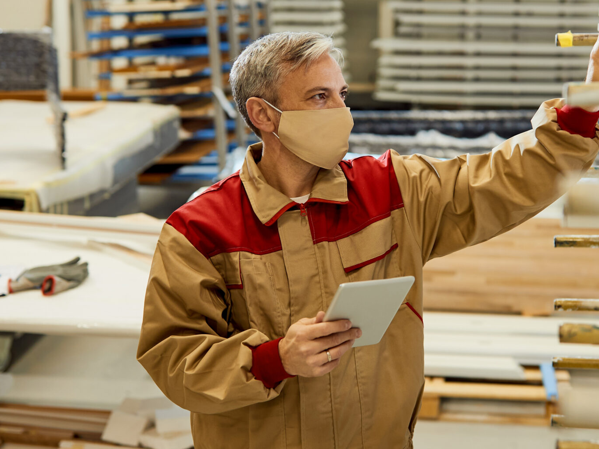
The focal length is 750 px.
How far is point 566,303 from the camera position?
1559 millimetres

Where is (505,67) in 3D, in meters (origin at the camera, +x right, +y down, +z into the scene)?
(2.14, -1.63, 7.59)

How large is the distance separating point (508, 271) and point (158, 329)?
2.87 m

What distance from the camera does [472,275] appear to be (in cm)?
417

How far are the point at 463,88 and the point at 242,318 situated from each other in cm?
623

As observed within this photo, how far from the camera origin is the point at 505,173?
180 cm

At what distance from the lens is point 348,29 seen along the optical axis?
9.13m

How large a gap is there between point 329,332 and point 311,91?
637 millimetres

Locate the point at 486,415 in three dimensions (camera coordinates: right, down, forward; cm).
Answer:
(90, 93, 355)

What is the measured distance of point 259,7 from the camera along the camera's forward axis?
8.15 meters

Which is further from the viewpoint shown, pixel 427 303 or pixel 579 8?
pixel 579 8

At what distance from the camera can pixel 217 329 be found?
1.80m

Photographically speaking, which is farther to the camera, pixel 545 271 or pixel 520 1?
pixel 520 1

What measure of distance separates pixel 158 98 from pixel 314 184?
5.15 metres

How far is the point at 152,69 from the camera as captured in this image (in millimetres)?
6393

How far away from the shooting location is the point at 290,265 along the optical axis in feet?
5.79

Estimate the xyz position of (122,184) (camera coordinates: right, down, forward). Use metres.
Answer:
(-1.19, -0.27, 5.19)

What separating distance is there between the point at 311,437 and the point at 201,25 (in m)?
5.19

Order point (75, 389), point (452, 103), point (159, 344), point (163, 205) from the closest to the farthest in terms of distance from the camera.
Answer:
point (159, 344), point (75, 389), point (163, 205), point (452, 103)

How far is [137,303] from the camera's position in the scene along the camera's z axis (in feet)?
9.63

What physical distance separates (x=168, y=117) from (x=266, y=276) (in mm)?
4467

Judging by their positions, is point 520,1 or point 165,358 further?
point 520,1

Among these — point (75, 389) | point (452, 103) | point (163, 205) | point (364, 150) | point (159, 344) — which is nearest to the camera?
point (159, 344)
